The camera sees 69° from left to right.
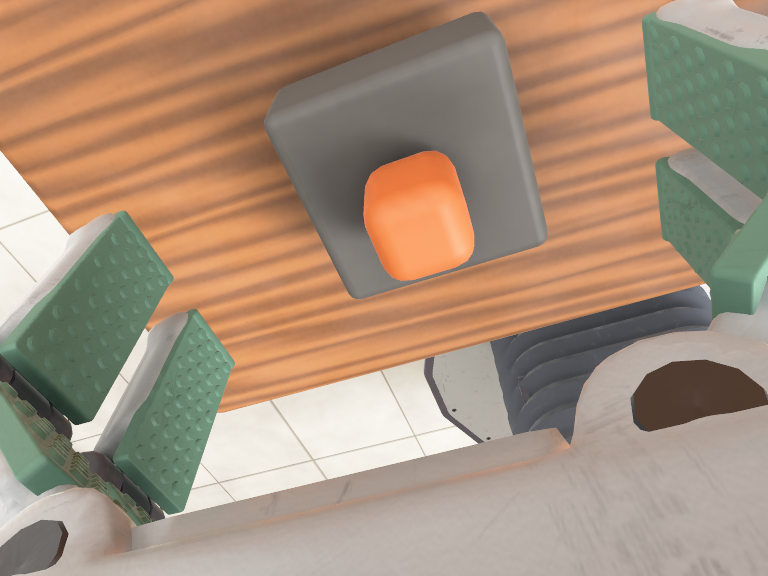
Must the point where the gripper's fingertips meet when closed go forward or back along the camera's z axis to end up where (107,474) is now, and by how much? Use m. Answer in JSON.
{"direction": "back", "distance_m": 0.024}

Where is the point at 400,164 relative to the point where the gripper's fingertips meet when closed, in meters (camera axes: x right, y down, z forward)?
(0.002, -0.023, 0.045)

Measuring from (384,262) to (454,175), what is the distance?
33 millimetres

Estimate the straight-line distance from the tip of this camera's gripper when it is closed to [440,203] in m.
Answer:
0.03

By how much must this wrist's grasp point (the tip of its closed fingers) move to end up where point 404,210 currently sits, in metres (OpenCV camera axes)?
(0.002, -0.007, 0.028)

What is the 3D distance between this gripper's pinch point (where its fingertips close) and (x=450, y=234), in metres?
0.04

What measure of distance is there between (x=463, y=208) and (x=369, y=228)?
0.091 feet

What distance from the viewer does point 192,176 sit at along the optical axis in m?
0.24

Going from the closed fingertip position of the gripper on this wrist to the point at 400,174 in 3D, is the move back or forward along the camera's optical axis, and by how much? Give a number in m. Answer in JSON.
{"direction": "forward", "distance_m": 0.039}

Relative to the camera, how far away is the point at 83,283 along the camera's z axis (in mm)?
106

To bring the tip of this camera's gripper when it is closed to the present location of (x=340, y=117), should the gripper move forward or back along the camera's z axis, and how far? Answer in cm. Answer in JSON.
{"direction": "forward", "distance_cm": 4.8}

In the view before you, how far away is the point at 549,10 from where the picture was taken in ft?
0.68

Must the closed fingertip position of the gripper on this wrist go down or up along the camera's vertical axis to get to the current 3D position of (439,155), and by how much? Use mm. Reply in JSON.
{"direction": "up", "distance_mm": 26}

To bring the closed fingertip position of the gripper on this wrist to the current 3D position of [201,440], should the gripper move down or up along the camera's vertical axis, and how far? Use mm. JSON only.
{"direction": "down", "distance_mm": 50}

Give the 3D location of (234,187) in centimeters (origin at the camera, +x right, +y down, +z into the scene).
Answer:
(-6.6, -4.5, 24.7)

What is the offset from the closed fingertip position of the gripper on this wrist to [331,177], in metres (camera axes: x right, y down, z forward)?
(-0.021, -0.022, 0.060)

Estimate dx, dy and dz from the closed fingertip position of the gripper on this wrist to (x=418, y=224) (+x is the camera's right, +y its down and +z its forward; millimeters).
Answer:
(6, -3, 29)

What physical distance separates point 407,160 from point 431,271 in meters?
0.04

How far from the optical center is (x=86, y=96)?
224mm

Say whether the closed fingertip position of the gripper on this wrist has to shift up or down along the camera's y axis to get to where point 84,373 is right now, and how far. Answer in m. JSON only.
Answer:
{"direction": "down", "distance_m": 0.031}
